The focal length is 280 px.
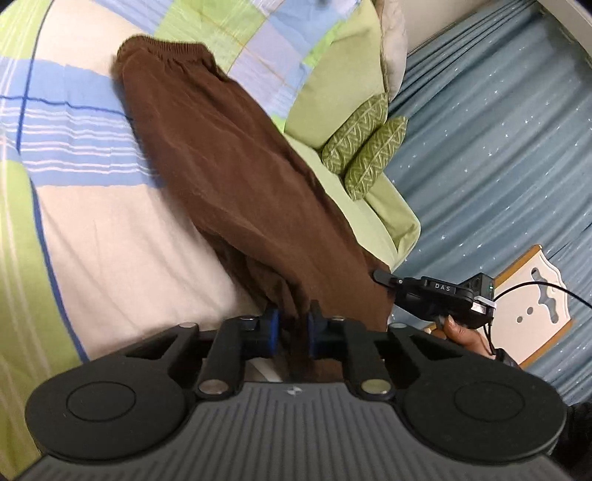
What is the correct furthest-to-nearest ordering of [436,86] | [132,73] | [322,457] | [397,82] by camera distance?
[436,86], [397,82], [132,73], [322,457]

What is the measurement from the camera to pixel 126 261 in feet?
0.39

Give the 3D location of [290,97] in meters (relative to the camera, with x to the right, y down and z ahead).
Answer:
(-0.014, -0.324, 0.565)

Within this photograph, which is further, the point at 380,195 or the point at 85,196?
the point at 380,195

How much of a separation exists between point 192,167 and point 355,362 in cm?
14.5

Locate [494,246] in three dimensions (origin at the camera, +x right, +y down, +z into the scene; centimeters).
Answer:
(105.2, 2.5, 120.3)

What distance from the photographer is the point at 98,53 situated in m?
0.18

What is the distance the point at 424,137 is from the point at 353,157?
613mm

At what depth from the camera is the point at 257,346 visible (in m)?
0.10

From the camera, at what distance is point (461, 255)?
128.6 cm

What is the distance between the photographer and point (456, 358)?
66 millimetres

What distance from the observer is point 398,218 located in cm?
125.5

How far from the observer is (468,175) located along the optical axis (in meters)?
1.24

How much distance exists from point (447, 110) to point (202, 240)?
1.55 m

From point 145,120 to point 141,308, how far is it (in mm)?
135

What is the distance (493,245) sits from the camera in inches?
47.50

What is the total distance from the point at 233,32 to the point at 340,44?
315mm

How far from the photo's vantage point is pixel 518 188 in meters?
1.11

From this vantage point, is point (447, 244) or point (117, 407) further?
point (447, 244)

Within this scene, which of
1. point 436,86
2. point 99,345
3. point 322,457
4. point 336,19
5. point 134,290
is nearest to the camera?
point 322,457

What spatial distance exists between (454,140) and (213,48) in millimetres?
1351

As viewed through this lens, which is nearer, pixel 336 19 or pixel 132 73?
pixel 132 73

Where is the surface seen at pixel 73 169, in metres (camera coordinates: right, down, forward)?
(-0.128, -0.041, 0.116)
